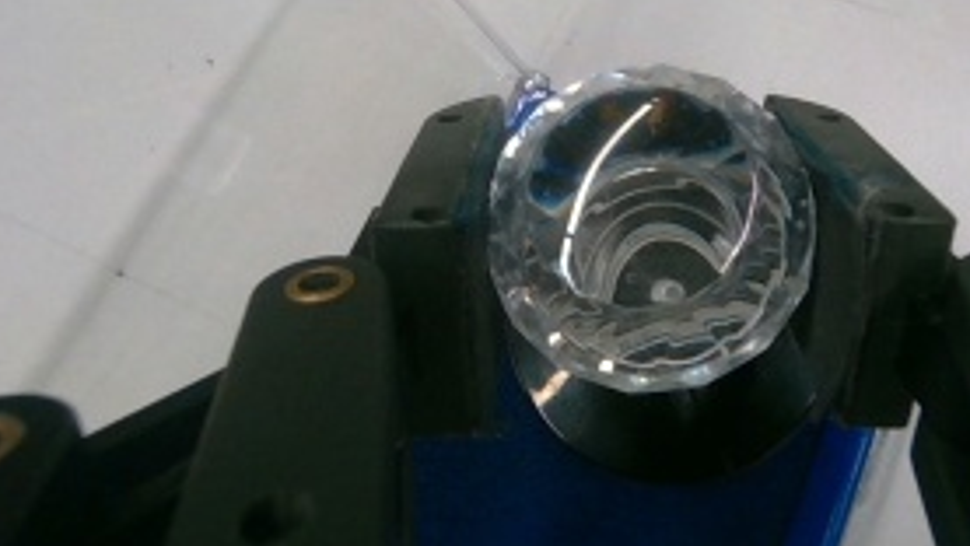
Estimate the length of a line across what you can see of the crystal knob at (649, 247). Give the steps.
Real size: about 4.2 cm
Endpoints: (649, 71), (649, 390)
Size in the image = 390 - 71 = 319 px
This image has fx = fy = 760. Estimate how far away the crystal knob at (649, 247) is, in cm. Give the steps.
Distance from the camera = focal length * real size / size in the image = 760 * 4.2 / 319 = 10.0 cm
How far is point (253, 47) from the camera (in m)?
0.181
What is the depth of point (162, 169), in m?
0.173
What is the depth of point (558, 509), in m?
0.126
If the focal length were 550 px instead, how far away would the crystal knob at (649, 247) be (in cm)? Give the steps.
Distance from the camera = focal length * real size / size in the image = 550 * 4.2 / 319 = 7.2 cm
